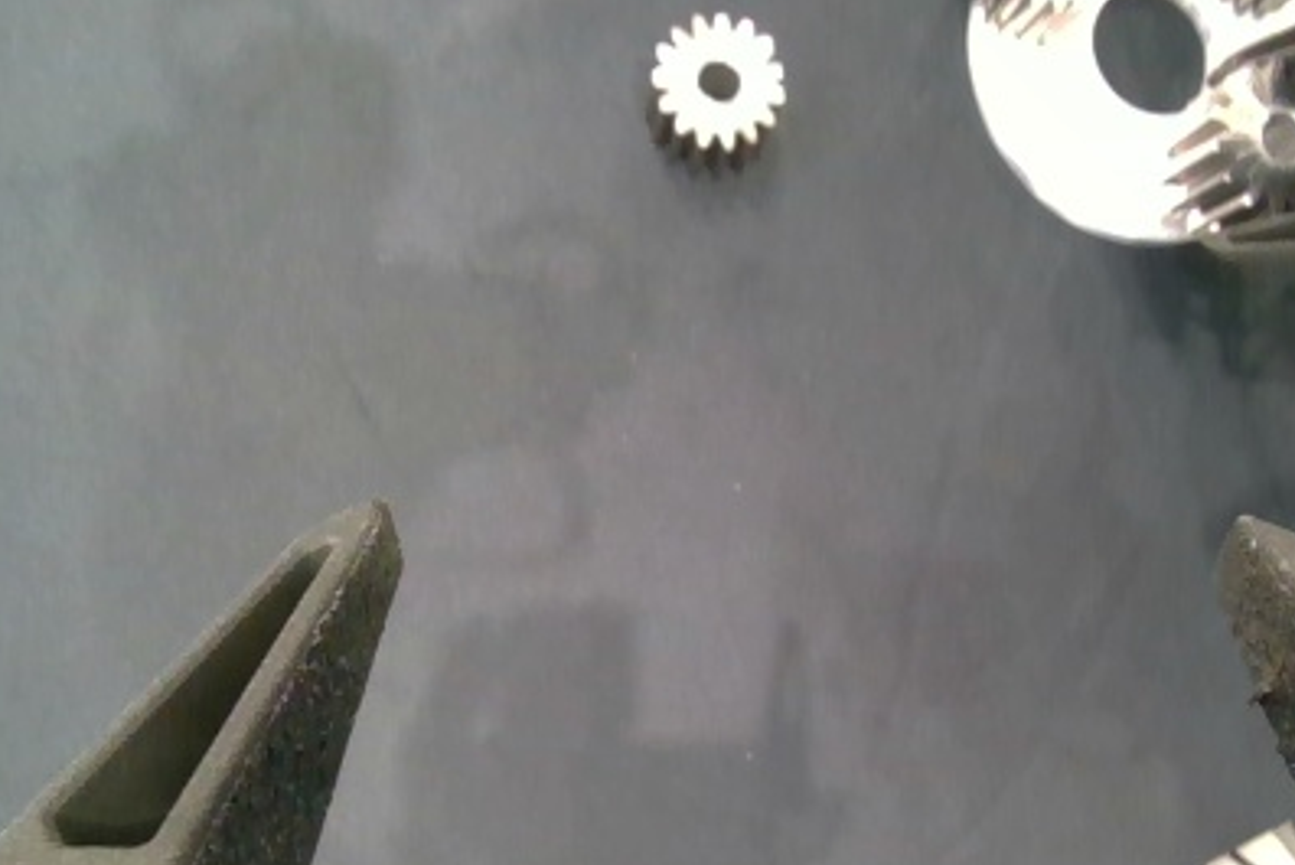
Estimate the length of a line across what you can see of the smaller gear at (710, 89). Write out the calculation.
True size ≈ 4.2 cm
Endpoints: (654, 89), (784, 89)
Size in the image = 784 − 654 = 130 px
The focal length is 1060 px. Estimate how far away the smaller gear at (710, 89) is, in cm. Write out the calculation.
Depth = focal length × true size ÷ size in the image = 1060 × 4.2 ÷ 130 = 34.2 cm
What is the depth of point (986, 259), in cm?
37.7
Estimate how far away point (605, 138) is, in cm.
35.3
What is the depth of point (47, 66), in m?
0.323
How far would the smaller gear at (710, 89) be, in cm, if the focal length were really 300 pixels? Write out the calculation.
Depth = focal length × true size ÷ size in the image = 300 × 4.2 ÷ 130 = 9.7 cm
